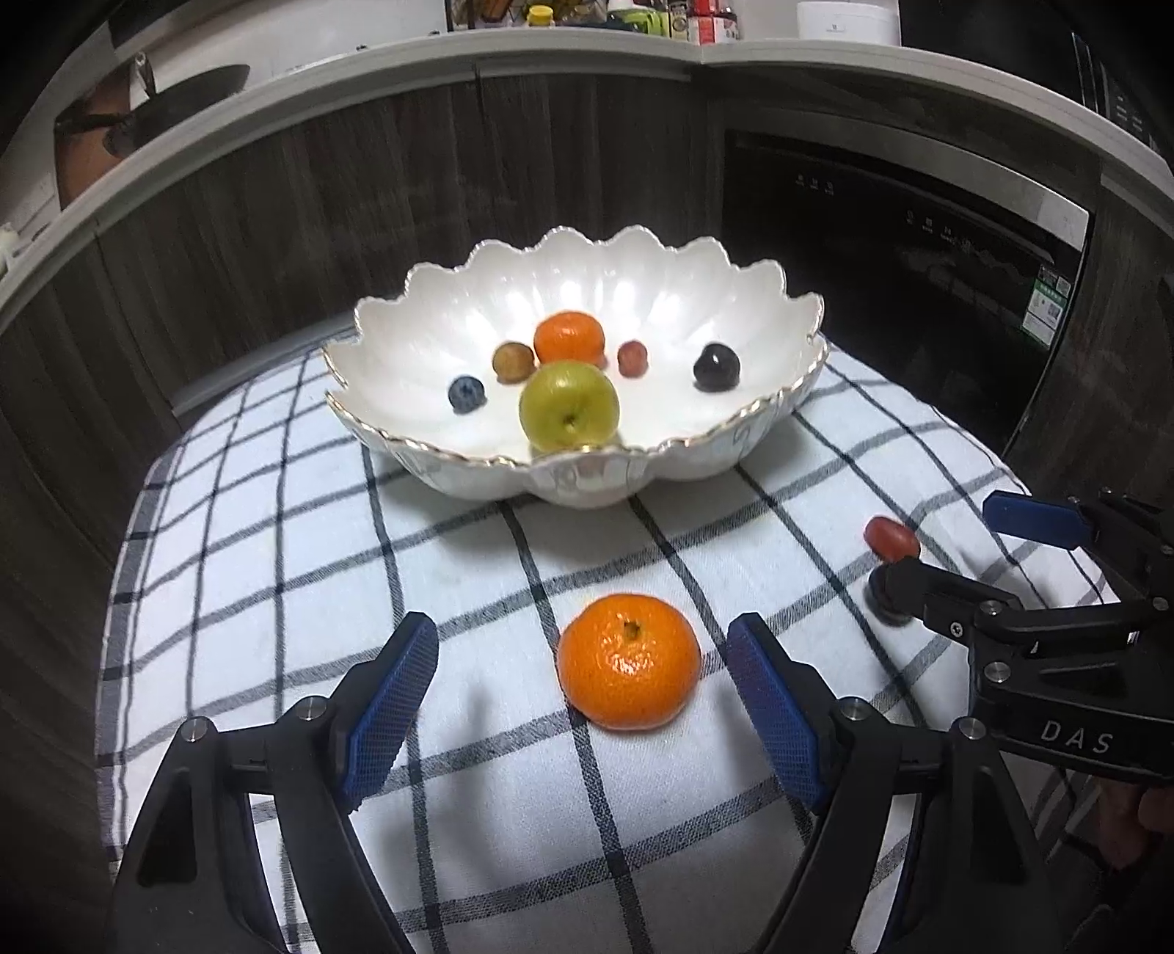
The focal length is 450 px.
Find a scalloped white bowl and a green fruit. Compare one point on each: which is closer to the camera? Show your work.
Scalloped white bowl: at (679, 299), depth ~ 31.2 cm
Green fruit: at (569, 405), depth ~ 19.8 cm
Comparison: 19.8 < 31.2
Answer: green fruit
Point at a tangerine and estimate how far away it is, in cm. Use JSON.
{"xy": [629, 654], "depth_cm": 12.7}
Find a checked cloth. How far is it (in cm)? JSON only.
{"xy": [279, 551], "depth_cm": 20.1}
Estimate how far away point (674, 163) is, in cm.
60.0
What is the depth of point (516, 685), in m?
0.155
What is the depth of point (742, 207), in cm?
61.1
